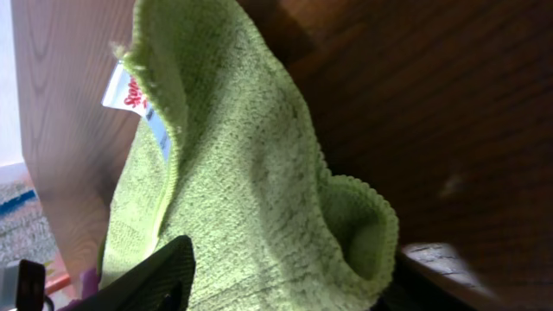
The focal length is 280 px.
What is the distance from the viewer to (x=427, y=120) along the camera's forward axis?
2.83 inches

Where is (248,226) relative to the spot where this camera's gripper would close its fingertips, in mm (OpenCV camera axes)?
(-10, -6, 16)

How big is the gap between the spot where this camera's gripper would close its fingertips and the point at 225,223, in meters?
0.033

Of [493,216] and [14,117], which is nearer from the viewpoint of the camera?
[493,216]

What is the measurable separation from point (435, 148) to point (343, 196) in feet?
0.089

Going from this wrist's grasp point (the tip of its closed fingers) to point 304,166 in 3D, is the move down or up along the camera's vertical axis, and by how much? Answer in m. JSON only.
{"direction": "up", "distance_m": 0.031}

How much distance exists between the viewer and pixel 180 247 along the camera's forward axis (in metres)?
0.083

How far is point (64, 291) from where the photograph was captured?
2.939ft

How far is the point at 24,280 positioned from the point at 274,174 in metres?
0.280

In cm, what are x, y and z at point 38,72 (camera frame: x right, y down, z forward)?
(-31.7, -11.1, 37.3)

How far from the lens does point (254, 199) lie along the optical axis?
10.4 centimetres

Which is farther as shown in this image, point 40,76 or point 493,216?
point 40,76

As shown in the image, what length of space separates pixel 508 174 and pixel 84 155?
36.9 centimetres

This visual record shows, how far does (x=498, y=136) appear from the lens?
63 mm

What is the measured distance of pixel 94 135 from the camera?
271 millimetres

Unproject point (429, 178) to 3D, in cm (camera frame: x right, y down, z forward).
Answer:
(4.2, 0.6, 7.5)

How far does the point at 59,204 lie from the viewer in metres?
0.541

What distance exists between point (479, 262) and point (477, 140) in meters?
0.032

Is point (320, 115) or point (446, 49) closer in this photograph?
point (446, 49)

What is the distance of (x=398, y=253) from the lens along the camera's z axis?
8.6 cm

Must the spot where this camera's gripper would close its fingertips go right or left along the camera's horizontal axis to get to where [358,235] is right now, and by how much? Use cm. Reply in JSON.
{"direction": "right", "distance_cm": 2.4}

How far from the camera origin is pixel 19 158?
0.832m

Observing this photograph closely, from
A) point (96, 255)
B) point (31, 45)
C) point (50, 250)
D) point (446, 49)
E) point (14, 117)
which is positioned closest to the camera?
point (446, 49)

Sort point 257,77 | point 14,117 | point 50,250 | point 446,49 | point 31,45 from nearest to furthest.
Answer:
point 446,49
point 257,77
point 31,45
point 14,117
point 50,250

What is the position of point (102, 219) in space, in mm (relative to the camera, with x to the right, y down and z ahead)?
(-207, 79, 335)

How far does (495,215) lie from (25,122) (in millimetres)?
766

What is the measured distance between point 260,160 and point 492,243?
68 mm
